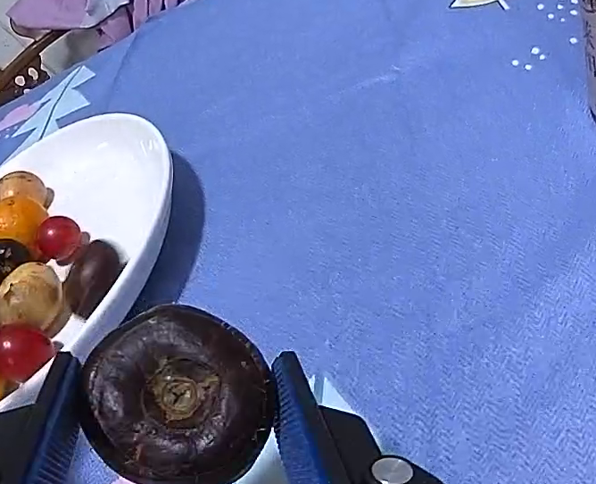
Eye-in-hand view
viewer distance to the surface at x=271, y=18 - 17 inches.
viewer distance to the surface at x=419, y=44 - 13 inches.
viewer distance to the surface at x=582, y=463 - 6 inches.
